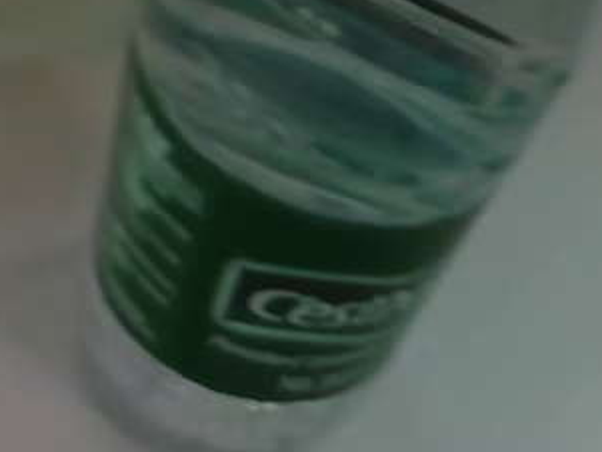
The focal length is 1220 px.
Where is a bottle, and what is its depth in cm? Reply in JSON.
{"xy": [369, 1], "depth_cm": 14.2}
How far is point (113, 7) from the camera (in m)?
0.283
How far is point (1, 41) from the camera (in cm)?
26.7
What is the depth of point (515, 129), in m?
0.163
